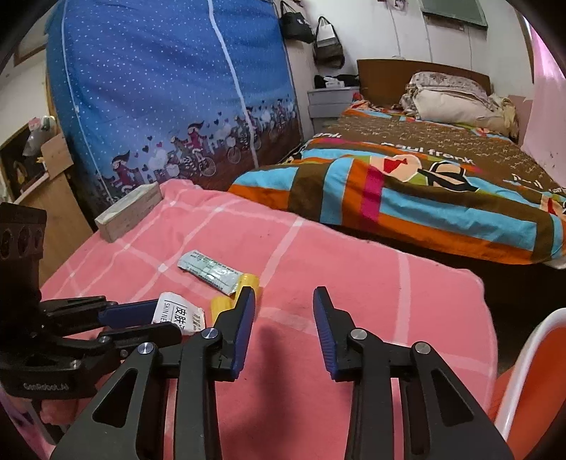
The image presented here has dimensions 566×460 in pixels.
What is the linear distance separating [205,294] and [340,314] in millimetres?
113

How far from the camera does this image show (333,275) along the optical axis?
0.157m

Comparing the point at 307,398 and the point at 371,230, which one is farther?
the point at 371,230

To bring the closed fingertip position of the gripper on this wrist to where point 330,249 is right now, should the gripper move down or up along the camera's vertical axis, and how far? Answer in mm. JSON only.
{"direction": "up", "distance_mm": 25}

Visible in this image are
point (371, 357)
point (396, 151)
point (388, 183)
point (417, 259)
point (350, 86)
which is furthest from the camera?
point (350, 86)

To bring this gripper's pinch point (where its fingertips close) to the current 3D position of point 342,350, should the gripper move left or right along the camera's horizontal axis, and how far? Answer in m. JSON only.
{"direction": "right", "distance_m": 0.022}

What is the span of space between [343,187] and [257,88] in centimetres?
104.0

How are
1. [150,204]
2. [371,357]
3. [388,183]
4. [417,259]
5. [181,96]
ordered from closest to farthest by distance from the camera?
[371,357] → [417,259] → [150,204] → [388,183] → [181,96]

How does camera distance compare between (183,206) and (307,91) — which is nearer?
(183,206)

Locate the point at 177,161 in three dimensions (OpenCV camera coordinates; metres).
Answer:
(-0.425, -0.310, 0.792)

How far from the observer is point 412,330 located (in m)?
0.112

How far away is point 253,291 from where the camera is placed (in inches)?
4.60

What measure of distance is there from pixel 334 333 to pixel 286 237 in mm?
128

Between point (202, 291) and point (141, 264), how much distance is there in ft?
0.327

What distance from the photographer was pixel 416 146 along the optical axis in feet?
2.354

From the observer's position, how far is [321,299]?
10.5cm

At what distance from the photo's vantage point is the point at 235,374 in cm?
6.5

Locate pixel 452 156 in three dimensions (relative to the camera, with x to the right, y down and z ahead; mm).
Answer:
(669, -310, 605)

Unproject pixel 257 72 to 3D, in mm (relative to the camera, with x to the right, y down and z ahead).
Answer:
(-139, -985, 1039)

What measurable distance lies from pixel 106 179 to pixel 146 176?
0.548 ft

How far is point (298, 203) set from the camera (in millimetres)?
469

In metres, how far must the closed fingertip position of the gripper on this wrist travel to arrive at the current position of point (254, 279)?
0.032

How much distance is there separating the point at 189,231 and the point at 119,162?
2.124ft

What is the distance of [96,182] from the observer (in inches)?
22.63

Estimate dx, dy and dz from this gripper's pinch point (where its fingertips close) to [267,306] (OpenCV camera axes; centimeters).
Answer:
(-1.0, 1.2, 1.5)

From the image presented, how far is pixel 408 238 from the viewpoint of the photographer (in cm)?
37.5

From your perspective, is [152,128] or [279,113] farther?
[279,113]
